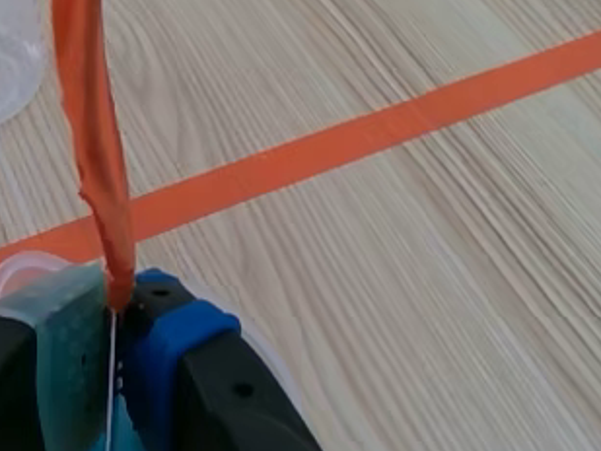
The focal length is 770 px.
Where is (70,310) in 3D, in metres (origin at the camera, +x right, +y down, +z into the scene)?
(-0.033, 0.012, 0.106)

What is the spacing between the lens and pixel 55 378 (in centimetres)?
10.2

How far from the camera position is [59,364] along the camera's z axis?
4.07 inches

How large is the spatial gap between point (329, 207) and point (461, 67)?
9.9 centimetres

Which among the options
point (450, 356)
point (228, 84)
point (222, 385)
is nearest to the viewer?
point (222, 385)

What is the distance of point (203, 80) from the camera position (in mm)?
342

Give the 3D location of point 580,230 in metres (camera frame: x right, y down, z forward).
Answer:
(0.107, 0.003, 0.313)

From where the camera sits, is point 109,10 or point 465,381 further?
point 109,10

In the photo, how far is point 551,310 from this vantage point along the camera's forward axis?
0.959ft

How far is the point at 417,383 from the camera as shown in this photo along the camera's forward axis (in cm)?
27.1

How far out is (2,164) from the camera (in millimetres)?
308

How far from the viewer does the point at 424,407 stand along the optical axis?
266 mm

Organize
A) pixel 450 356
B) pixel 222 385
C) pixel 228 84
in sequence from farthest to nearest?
pixel 228 84, pixel 450 356, pixel 222 385

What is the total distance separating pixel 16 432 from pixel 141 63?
276 millimetres

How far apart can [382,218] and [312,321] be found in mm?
54

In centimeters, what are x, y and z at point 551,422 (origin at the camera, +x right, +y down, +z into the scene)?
(8.4, 6.7, 26.8)

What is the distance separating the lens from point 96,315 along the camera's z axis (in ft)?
0.38

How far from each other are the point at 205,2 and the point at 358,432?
0.719 ft

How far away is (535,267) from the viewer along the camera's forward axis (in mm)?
302

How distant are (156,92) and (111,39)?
4.0 cm

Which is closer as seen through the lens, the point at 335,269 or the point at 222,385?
the point at 222,385
